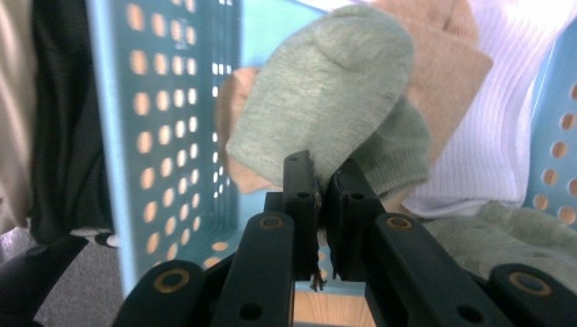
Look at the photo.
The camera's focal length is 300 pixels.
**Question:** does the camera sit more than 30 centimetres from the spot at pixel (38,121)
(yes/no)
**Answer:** no

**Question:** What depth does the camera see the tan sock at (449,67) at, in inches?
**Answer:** Looks like 5.2 inches.

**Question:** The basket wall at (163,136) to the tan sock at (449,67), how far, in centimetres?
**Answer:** Around 13.1 centimetres, point to point.

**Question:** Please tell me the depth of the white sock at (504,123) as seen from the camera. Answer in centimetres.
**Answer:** That's 16.0 centimetres.

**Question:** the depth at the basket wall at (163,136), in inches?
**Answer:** Close to 5.1 inches.

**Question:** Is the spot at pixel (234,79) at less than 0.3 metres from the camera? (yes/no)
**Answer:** yes

